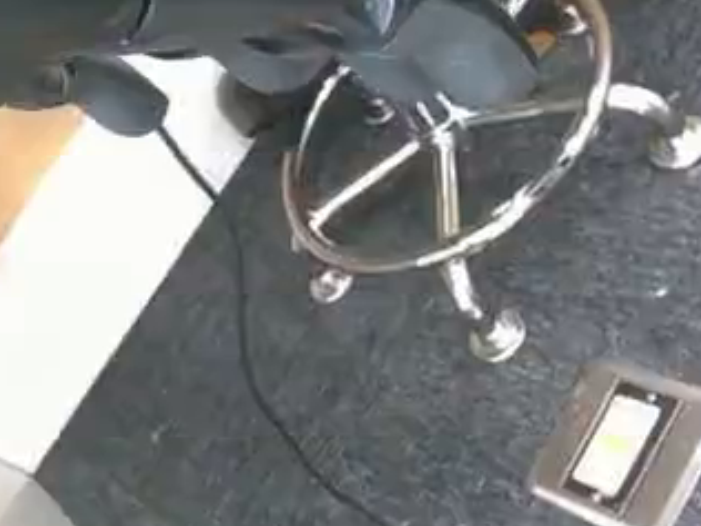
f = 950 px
From the viewpoint of this photo, the spot at pixel 688,32 is 88 cm away.
The depth of the spot at pixel 238,185 is 117 cm.
The spot at pixel 482,174 and the spot at pixel 313,296 are 21 cm apart.
From where the picture was taken, the spot at pixel 313,296 is about 98 cm away.
